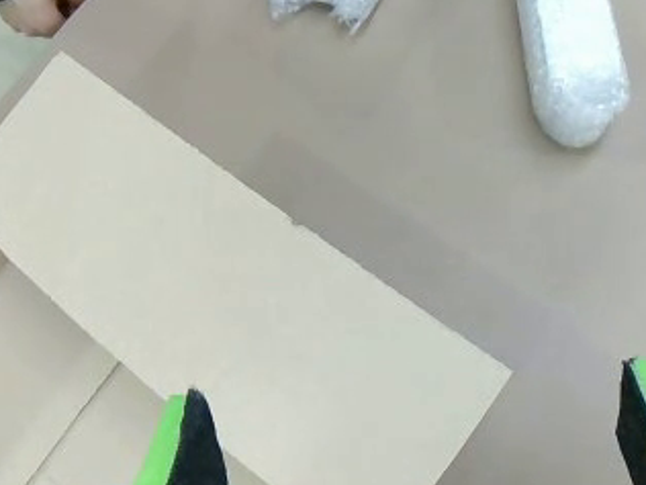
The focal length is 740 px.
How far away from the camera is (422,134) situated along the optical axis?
512mm

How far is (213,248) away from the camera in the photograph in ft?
1.323

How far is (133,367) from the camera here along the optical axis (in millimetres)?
394

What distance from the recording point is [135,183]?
419mm

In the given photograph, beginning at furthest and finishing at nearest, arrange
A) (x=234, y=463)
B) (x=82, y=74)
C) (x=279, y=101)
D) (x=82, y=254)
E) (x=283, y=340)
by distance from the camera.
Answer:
1. (x=279, y=101)
2. (x=234, y=463)
3. (x=82, y=74)
4. (x=82, y=254)
5. (x=283, y=340)

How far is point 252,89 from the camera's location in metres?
0.541

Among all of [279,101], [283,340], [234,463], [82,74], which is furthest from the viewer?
[279,101]

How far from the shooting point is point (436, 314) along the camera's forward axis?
0.484 metres

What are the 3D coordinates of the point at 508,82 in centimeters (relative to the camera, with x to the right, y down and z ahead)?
(13.3, -11.4, 51.1)

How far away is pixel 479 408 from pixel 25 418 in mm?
331

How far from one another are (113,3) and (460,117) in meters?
0.304

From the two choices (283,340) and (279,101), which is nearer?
(283,340)

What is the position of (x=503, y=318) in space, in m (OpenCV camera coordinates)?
(0.119, 0.051, 0.476)

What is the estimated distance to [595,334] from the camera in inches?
18.25

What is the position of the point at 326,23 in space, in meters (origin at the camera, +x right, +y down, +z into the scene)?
(0.001, -0.166, 0.544)

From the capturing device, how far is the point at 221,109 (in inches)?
21.30

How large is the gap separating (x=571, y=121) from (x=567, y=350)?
0.491 ft

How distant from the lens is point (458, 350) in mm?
371

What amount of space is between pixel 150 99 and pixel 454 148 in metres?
0.235

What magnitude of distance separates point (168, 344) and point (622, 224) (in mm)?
307

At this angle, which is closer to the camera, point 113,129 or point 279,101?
point 113,129

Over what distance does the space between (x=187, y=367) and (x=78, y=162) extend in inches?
5.56

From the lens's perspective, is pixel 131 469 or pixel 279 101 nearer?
pixel 131 469
